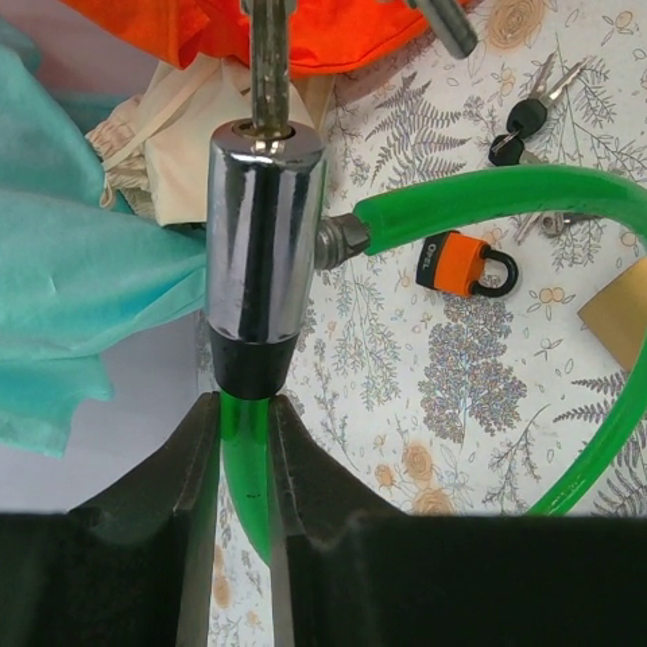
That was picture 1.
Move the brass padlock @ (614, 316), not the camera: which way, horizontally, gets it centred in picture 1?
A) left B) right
A
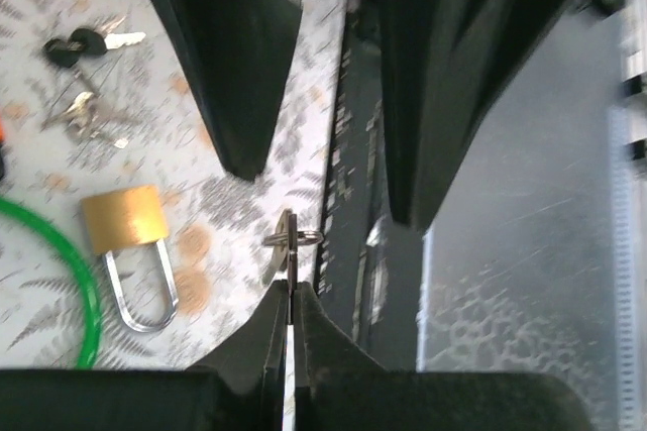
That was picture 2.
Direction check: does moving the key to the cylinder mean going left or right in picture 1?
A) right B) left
B
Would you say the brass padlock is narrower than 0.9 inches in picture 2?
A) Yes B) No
B
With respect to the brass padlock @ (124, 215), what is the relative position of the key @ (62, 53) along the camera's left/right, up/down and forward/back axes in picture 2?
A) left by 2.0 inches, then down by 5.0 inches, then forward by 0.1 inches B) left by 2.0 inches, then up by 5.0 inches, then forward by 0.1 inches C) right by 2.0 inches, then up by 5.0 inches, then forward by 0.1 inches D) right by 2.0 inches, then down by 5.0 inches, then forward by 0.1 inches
B
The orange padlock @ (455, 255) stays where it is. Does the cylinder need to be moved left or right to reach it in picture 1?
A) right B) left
A
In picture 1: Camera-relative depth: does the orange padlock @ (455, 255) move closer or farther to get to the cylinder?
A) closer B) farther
A
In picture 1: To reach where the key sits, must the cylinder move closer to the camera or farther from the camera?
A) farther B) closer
A
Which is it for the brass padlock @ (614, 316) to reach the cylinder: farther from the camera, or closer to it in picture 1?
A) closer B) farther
A
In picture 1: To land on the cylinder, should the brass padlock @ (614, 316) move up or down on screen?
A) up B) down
A
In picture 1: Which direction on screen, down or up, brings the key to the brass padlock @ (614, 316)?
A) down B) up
A
